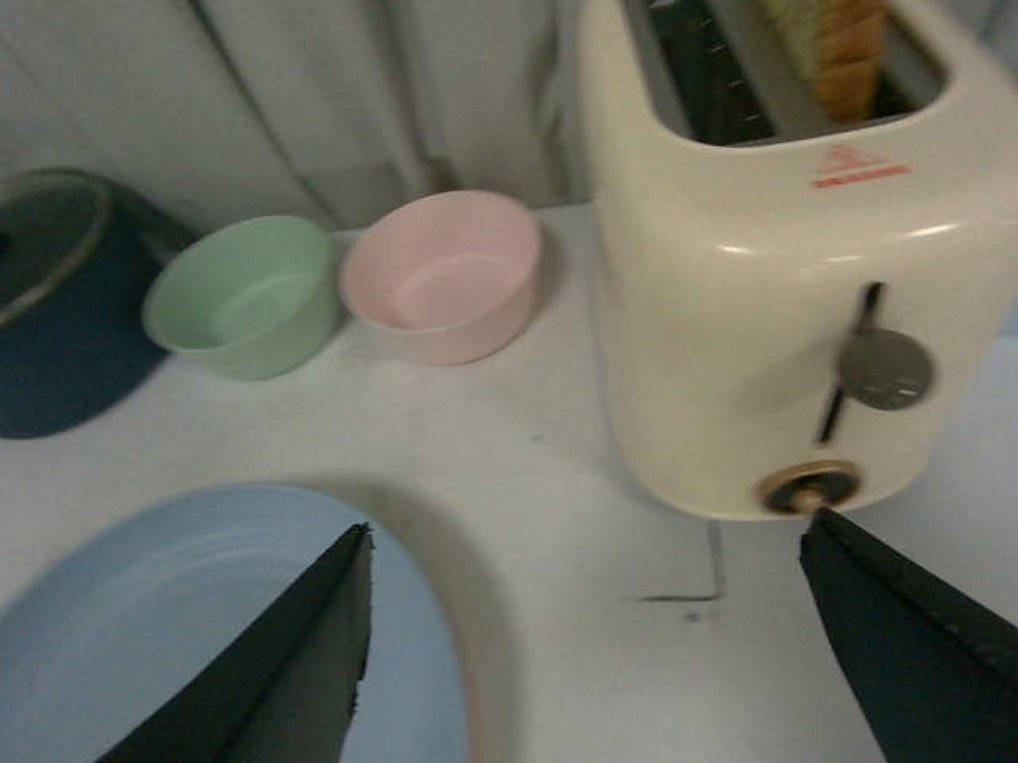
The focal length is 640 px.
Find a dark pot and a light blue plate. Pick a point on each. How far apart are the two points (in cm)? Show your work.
Dark pot: pixel (80, 269), depth ≈ 34.8 cm
Light blue plate: pixel (129, 619), depth ≈ 29.6 cm
Difference across the image ≈ 18.5 cm
Depth difference = 34.8 − 29.6 = 5.2 cm
Straight-line distance = √(difference across the image² + depth difference²) = √(18.5² + 5.2²) = 19.2 cm
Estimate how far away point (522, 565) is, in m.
0.28
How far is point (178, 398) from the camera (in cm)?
39.0
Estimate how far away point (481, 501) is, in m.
0.30
